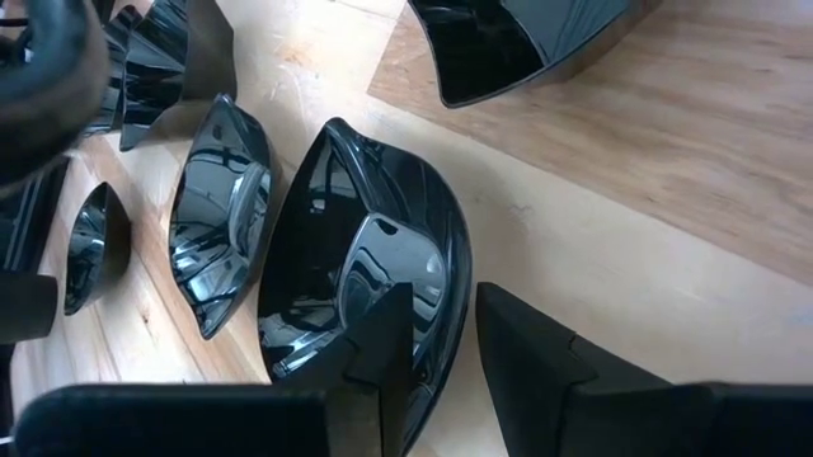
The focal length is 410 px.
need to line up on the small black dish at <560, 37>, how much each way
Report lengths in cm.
right by 3.1 centimeters, up by 6.7 centimeters
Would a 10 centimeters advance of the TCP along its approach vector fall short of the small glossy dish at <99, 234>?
yes
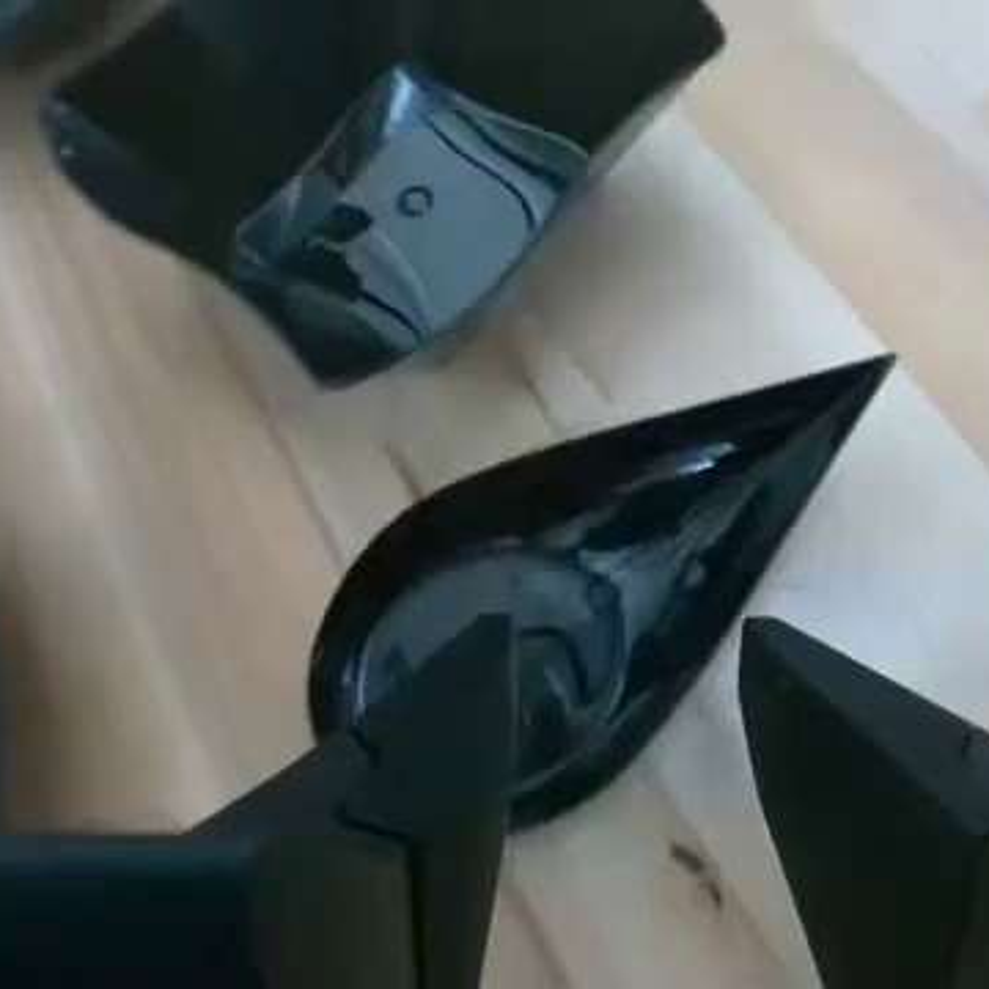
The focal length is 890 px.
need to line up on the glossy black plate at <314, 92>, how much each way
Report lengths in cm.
left by 5.3 centimeters, up by 6.9 centimeters
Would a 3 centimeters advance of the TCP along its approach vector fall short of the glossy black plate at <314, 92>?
yes
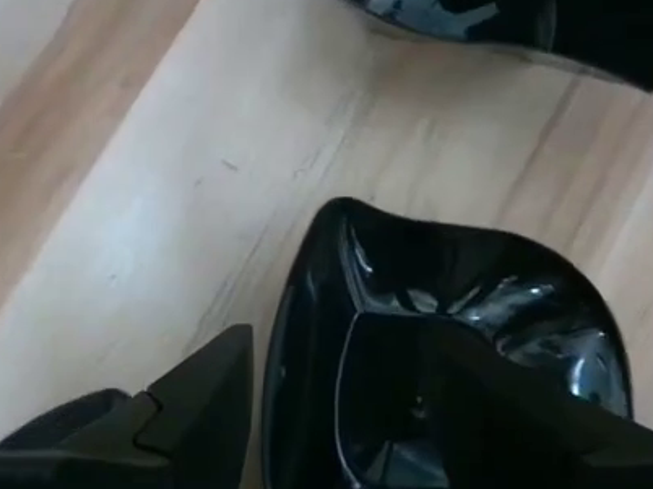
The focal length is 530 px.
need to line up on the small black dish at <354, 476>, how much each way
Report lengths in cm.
right by 0.3 centimeters, down by 2.6 centimeters
